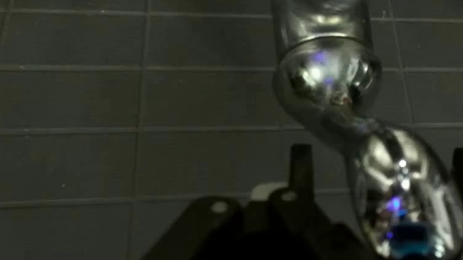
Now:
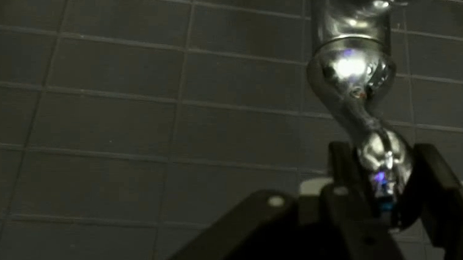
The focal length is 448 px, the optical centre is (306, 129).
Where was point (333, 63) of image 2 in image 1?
[303, 71]
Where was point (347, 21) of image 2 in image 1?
[314, 18]
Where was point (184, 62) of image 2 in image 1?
[143, 83]
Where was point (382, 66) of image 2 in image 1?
[363, 66]
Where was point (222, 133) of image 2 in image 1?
[193, 161]
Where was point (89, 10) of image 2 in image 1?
[29, 36]
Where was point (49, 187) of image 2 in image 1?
out of view
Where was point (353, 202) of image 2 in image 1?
on the gripper
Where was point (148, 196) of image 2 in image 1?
[113, 246]
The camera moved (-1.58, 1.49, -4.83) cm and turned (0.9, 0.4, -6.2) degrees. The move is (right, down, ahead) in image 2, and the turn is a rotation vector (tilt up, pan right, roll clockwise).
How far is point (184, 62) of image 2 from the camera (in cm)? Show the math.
Match in image 1: (143, 83)
Lens distortion: small
Corrected for the turn = (143, 83) rotated by (-0.9, -0.4, 6.2) degrees = (145, 72)
Disparity in x = 145 - 184 = -39 px
Pixels from centre = 145 - 306 = -161 px
Depth = (focal length * move right - pixels from centre * move ahead) / disparity = (448 * (-1.58) - (-161) * (-4.83)) / (-39) = (-707.84 - 777.63) / (-39) = -1485.47 / (-39) = 38.1 cm
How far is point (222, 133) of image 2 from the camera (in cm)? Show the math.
Match in image 1: (193, 161)
Lens distortion: small
Corrected for the turn = (193, 161) rotated by (-0.9, -0.4, 6.2) degrees = (186, 156)
Disparity in x = 186 - 222 = -36 px
Pixels from centre = 186 - 306 = -120 px
Depth = (focal length * move right - pixels from centre * move ahead) / disparity = (448 * (-1.58) - (-120) * (-4.83)) / (-36) = (-707.84 - 579.6) / (-36) = -1287.44 / (-36) = 35.8 cm
